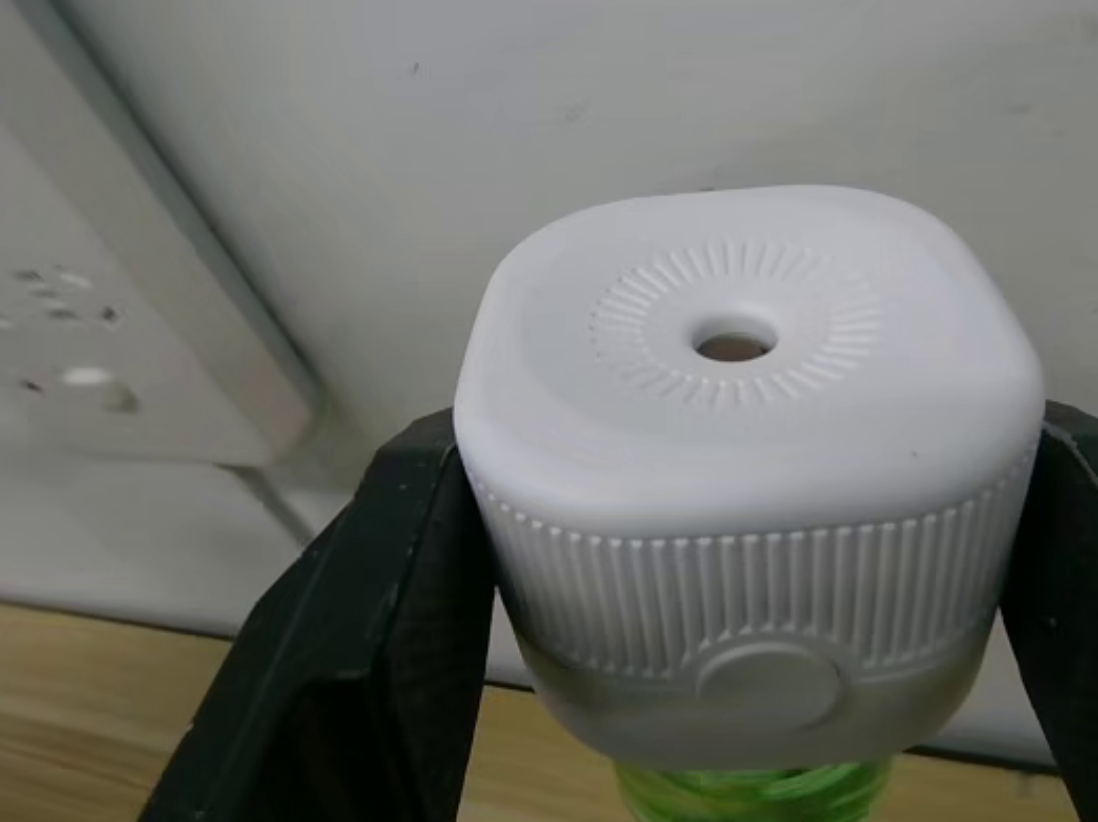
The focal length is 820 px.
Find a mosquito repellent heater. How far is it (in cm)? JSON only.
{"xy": [749, 461], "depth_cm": 6.6}
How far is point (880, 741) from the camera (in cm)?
7.9
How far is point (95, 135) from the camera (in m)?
0.169
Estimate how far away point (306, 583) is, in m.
0.064
